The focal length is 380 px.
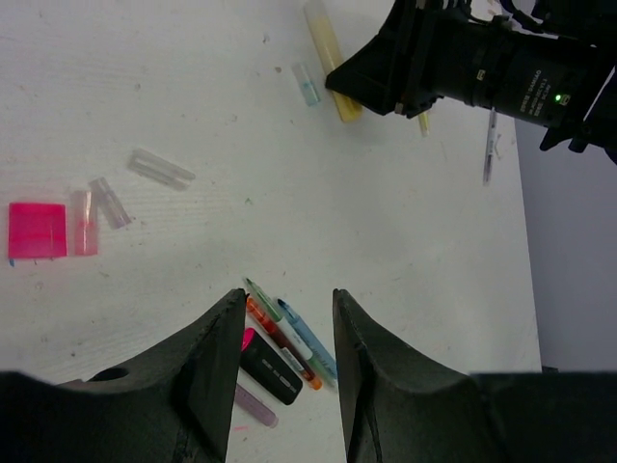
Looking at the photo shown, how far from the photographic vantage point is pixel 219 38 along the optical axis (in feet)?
0.979

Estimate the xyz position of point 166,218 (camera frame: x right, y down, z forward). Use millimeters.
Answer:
(-104, -11, 263)

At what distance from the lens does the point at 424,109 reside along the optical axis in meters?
0.331

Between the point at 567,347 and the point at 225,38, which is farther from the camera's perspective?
the point at 567,347

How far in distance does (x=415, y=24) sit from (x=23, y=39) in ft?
0.834

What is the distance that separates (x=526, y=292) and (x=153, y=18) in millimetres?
692

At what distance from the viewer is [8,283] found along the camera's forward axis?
8.06 inches

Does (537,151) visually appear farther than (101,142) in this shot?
Yes

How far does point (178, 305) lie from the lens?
26.5cm

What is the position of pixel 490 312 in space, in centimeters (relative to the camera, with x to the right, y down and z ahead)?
(27.0, 11.9, 57.3)

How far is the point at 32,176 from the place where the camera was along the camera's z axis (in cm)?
21.4

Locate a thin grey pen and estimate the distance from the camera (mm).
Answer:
(491, 145), 608 mm

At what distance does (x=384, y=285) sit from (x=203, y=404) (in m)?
0.348

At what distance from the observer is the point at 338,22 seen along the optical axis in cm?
39.0

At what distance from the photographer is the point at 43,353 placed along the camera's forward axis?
21.3 cm

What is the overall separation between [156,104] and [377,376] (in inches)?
10.14

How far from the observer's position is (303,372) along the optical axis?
0.326 meters

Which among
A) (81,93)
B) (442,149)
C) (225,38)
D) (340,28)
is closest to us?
(81,93)
